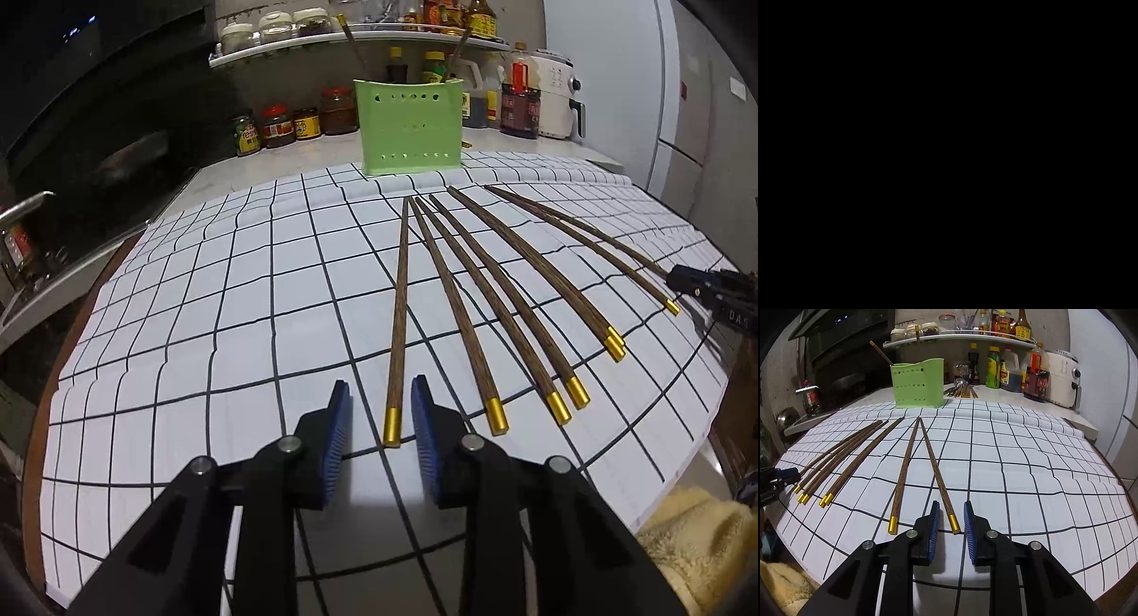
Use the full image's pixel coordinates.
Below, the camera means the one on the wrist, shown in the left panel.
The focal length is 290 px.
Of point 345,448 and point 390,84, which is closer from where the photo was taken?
point 345,448

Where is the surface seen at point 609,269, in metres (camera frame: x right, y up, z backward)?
(0.194, 0.041, -0.186)

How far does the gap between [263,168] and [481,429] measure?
56.7 cm

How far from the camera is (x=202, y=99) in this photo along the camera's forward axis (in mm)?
502

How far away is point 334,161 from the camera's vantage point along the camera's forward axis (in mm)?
447

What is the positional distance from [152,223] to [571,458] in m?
0.579

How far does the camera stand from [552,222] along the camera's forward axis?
9.50 inches

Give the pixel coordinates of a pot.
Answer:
[132,156]

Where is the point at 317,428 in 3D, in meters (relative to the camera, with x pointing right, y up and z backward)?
(-0.019, -0.033, -0.083)

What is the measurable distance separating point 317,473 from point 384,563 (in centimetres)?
5.5

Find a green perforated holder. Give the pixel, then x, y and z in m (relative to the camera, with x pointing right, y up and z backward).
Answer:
[409,126], at (0.039, 0.243, -0.309)

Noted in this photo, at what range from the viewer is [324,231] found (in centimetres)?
24.8

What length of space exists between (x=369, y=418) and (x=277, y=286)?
11.8 centimetres

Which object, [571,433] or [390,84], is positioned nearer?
[571,433]

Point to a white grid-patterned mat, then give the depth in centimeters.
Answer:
(190, 332), 16.6 centimeters

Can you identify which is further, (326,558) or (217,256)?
(217,256)

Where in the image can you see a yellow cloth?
(701, 545)

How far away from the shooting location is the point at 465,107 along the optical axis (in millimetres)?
646

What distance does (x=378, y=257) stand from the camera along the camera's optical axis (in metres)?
0.210

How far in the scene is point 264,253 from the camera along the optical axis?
22.6 centimetres

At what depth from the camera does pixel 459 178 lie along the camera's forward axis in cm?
31.3
